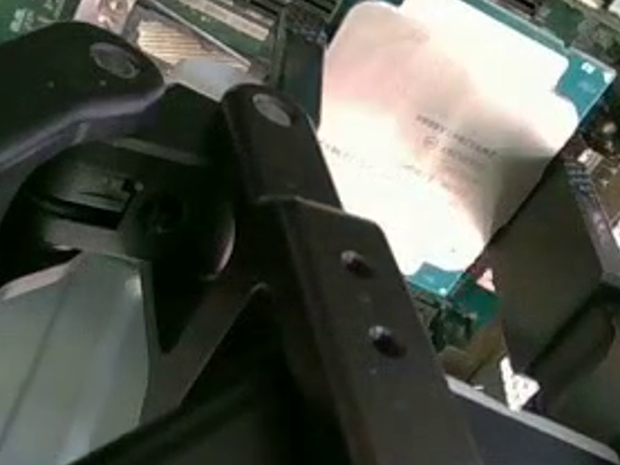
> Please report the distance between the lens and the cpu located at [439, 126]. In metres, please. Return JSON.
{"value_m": 0.147}
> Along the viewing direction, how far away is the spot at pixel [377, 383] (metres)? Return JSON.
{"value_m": 0.076}
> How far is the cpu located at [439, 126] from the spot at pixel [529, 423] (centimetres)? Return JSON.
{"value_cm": 6.6}
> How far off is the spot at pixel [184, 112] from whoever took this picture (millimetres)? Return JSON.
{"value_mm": 115}
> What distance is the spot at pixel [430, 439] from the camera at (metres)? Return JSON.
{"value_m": 0.073}
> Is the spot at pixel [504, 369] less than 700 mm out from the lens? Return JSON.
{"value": true}
